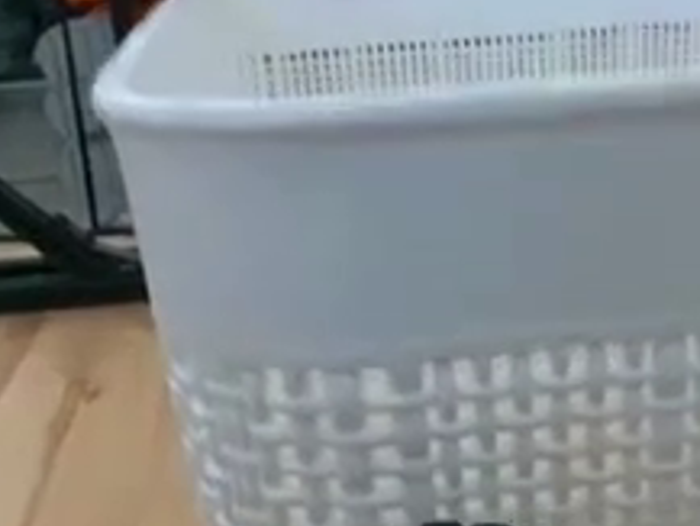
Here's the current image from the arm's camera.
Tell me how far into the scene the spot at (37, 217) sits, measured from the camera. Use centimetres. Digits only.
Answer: 72.2
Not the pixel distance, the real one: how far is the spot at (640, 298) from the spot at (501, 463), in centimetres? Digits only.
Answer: 2.4
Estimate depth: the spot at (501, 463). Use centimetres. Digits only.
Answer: 11.6
